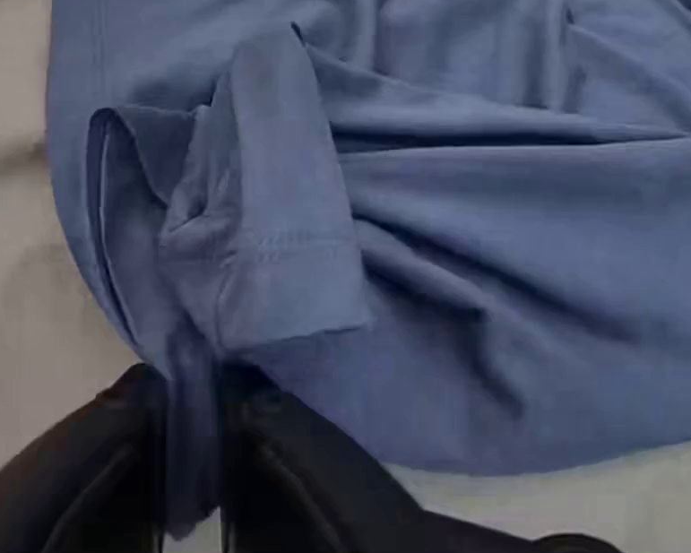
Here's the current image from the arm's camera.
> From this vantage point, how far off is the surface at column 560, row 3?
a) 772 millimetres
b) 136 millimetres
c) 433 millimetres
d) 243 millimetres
d
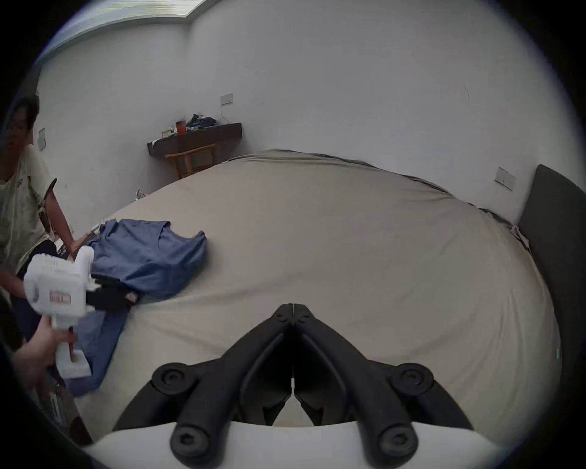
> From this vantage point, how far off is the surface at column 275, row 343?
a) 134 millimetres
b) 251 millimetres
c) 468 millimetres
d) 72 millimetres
d
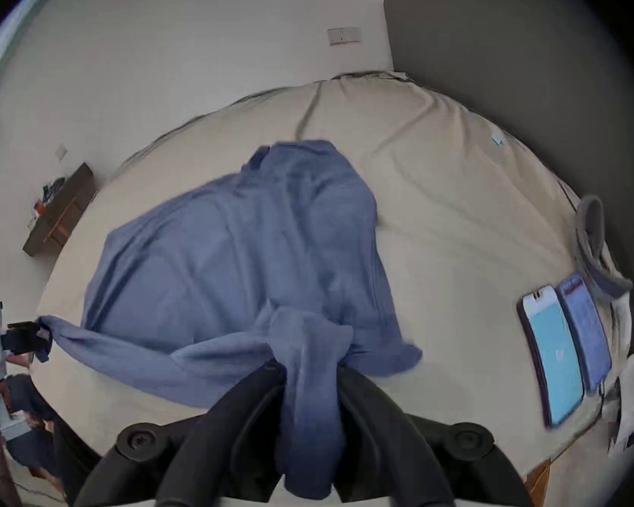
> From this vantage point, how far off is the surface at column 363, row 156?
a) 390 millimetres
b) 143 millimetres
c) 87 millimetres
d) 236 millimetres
a
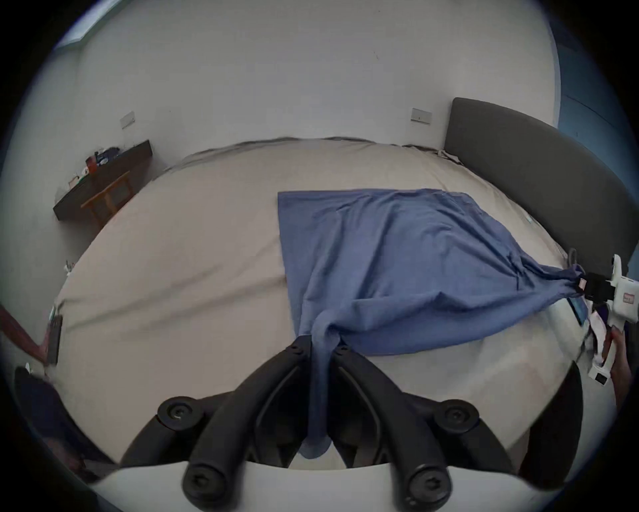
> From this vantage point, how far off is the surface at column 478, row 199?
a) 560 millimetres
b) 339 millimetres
a
